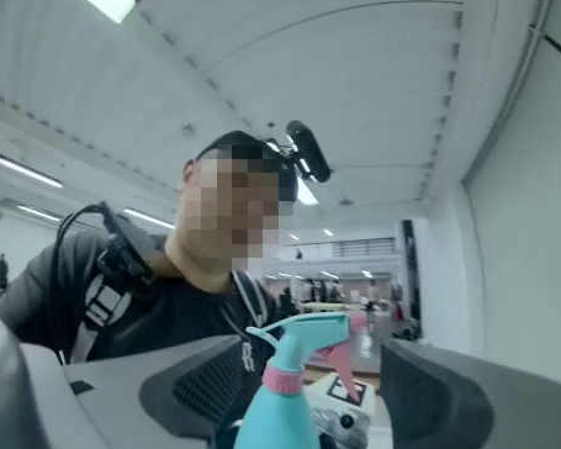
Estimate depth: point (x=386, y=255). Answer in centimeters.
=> 443.2 cm
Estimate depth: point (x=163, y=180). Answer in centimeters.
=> 268.0 cm
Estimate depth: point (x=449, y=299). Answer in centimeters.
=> 172.5 cm
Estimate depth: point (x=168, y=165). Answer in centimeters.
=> 233.6 cm
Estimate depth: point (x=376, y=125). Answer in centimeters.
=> 157.9 cm
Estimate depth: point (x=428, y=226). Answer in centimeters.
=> 261.1 cm
